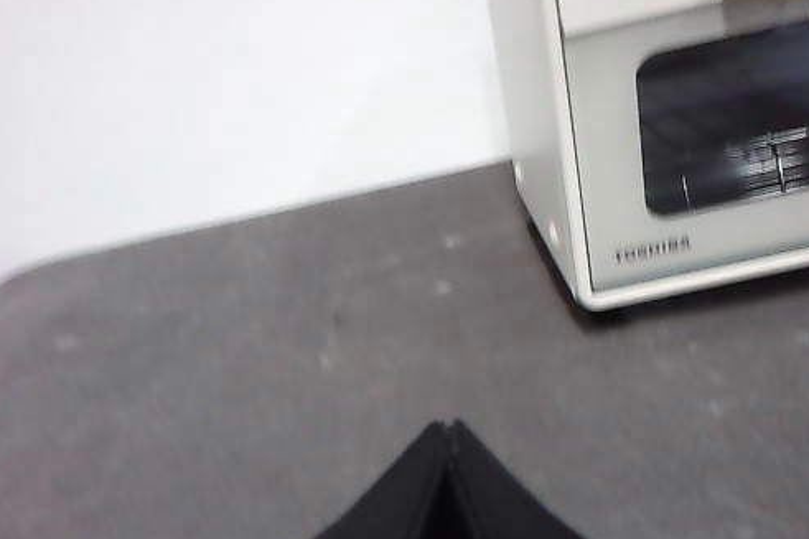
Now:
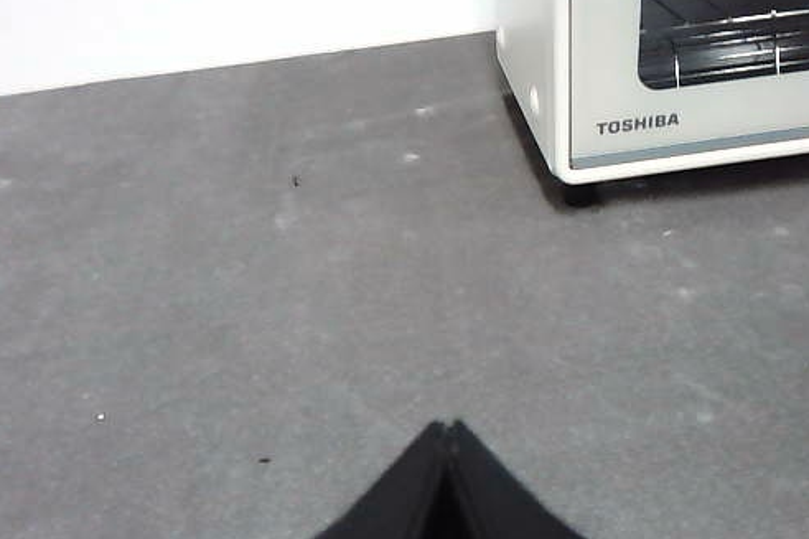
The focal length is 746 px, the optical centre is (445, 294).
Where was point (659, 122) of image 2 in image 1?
[672, 246]
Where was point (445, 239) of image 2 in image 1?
[481, 368]
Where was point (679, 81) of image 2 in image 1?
[686, 206]
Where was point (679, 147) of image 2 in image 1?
[695, 264]
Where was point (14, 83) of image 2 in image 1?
[76, 245]
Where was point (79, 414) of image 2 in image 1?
out of view
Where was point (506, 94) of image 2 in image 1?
[527, 222]
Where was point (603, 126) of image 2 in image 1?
[619, 253]
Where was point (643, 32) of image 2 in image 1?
[646, 163]
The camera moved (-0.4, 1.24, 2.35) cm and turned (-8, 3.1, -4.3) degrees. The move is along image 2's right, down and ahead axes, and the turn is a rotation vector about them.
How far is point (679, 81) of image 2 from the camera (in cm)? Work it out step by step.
Same point in image 1: (686, 206)
Lens distortion: small
Corrected for the turn = (686, 206) rotated by (8, -3.1, 4.3) degrees = (657, 118)
Disparity in y = 118 - 81 = 37 px
Pixels from centre = 118 - 294 = -176 px
Depth = (focal length * move down - pixels from centre * move ahead) / disparity = (746 * 1.24 - (-176) * 2.35) / 37 = (925.04 - (-413.6)) / 37 = 1338.64 / 37 = 36.2 cm
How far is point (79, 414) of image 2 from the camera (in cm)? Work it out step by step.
Same point in image 1: out of view, so can't triangulate
Depth: about 31.6 cm
